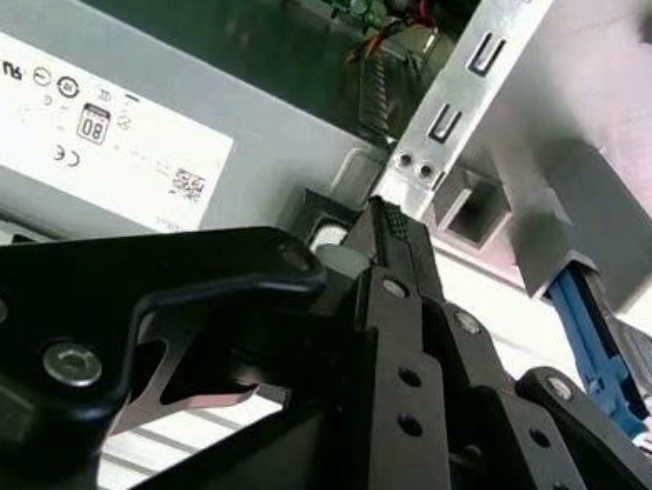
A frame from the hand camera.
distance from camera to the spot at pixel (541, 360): 440 mm
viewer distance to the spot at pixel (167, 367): 101 mm
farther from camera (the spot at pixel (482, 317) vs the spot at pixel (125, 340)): The spot at pixel (482, 317)
